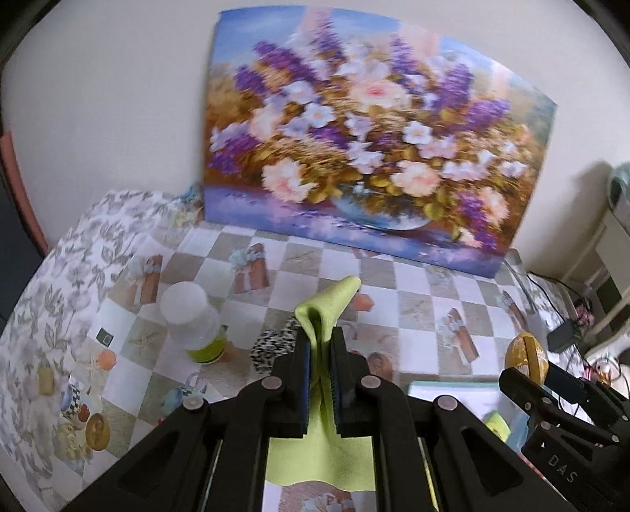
the surface at <468, 387> compared to the surface at <447, 292>, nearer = the surface at <468, 387>
the surface at <474, 207> depth value = 0.366 meters
the surface at <103, 291> distance from viewpoint = 0.306 meters
distance camera to the surface at <320, 263> = 0.403 meters
viewer distance to the surface at <505, 274> = 0.445 meters
sensor-to-surface at <159, 118> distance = 0.396 meters
